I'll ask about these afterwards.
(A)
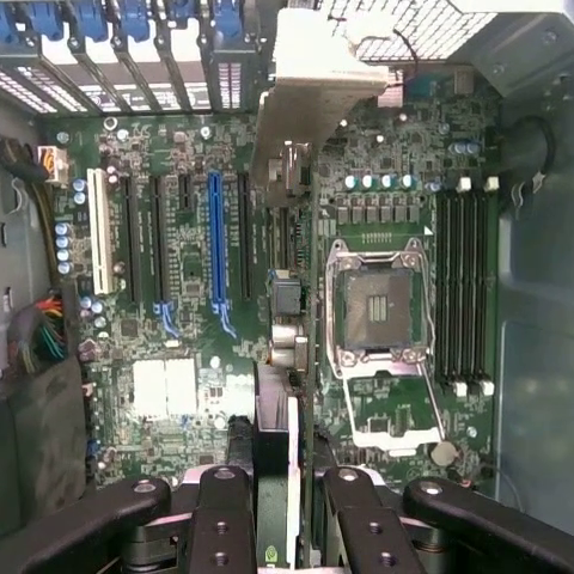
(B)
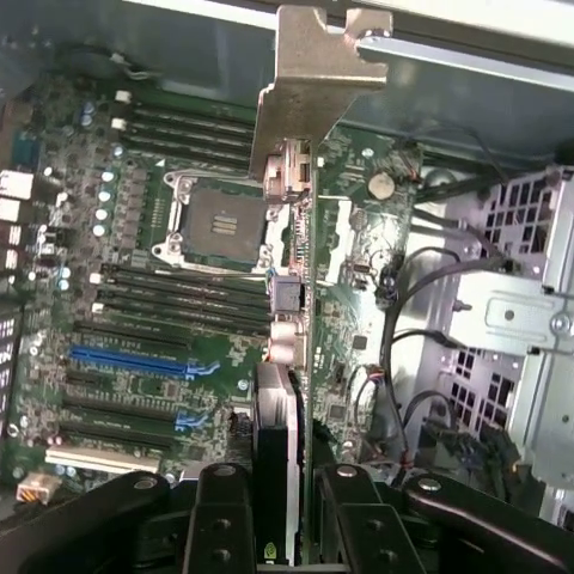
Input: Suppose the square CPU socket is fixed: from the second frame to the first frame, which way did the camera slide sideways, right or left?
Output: left
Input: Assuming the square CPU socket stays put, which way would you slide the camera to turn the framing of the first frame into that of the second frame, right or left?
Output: right
